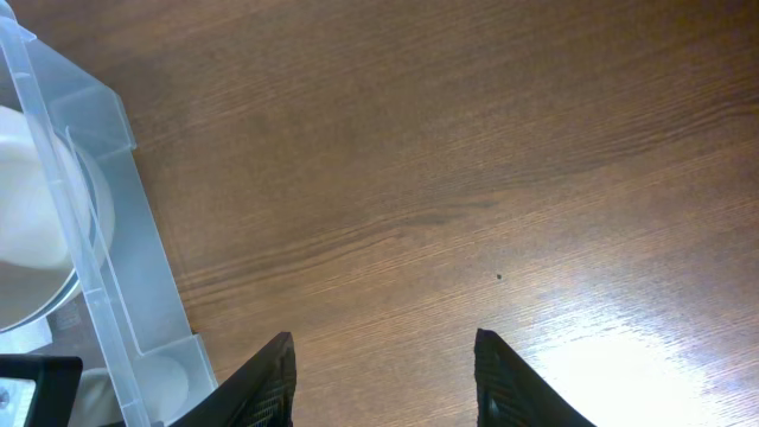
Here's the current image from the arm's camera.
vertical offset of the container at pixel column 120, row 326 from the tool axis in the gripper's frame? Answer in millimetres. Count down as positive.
115
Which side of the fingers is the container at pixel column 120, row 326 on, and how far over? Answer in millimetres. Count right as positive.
-182
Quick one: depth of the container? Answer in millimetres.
270
